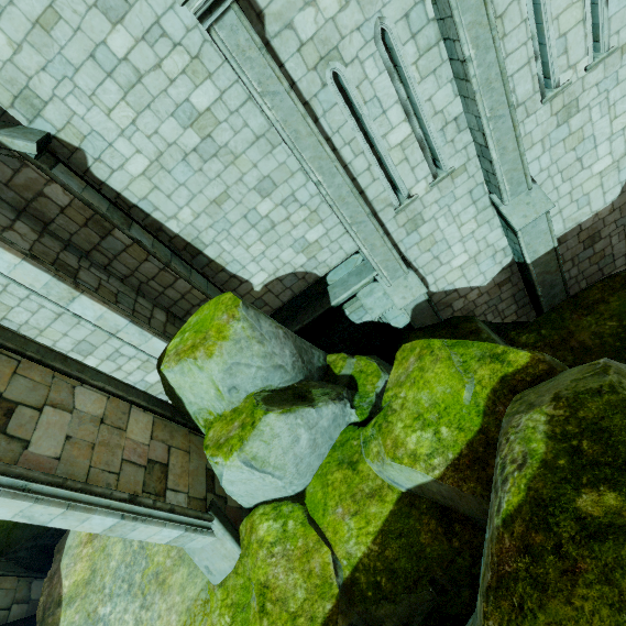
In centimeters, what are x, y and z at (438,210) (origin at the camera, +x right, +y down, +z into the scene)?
(290, -235, 819)

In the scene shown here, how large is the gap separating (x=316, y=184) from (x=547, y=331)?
6.58m

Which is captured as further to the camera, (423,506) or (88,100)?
(88,100)

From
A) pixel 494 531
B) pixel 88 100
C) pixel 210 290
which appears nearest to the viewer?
pixel 494 531

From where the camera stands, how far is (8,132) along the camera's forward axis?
19.8ft

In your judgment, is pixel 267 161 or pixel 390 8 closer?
pixel 390 8

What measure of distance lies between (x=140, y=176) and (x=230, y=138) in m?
1.99

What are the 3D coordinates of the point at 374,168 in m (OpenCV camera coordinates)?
(1.26, -2.91, 7.26)

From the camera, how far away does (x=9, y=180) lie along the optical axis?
631cm

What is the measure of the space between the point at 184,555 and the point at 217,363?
166 inches

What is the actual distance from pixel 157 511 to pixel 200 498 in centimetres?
88

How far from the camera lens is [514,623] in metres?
2.46

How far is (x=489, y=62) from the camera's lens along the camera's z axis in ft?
19.7

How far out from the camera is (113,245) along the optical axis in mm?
7377

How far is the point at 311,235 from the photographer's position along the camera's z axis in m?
9.01

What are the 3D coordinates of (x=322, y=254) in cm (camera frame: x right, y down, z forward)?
(27, -153, 941)

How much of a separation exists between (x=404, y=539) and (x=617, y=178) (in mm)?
9555

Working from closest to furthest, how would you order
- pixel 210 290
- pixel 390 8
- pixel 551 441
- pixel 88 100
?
pixel 551 441 < pixel 390 8 < pixel 88 100 < pixel 210 290

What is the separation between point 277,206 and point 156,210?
2.64 meters

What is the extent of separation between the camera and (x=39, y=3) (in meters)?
5.62

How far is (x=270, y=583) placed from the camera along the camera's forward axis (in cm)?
495

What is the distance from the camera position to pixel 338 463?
233 inches

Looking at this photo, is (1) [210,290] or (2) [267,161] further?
(1) [210,290]
